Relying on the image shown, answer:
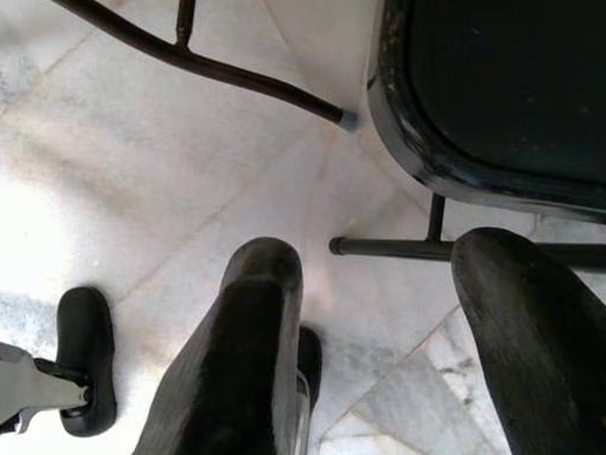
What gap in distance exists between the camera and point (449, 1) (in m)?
0.24

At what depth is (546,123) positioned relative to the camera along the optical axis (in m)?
0.24

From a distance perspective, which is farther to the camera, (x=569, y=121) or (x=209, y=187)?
(x=209, y=187)

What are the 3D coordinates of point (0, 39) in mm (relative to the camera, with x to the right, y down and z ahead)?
(-430, -268, 688)

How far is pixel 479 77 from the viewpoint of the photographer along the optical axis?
0.784 ft

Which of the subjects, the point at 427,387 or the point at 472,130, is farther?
the point at 427,387

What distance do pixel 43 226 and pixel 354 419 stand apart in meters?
0.50

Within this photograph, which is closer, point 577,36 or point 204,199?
point 577,36

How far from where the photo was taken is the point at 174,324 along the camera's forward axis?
0.65m

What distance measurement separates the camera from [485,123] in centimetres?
23.8

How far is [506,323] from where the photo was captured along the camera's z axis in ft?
0.25

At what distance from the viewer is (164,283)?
0.65m

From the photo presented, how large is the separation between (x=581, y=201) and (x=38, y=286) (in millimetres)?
674

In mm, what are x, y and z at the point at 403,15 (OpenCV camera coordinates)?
(52, -110, 242)

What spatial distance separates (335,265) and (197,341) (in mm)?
573

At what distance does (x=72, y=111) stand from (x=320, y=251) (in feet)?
1.31

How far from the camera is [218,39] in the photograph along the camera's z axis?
66.3cm

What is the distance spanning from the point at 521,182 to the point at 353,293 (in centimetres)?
41.7

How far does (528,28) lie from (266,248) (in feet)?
0.70

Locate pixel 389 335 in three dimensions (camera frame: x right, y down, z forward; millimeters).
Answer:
(117, 146, 631)

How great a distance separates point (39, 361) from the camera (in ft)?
1.74
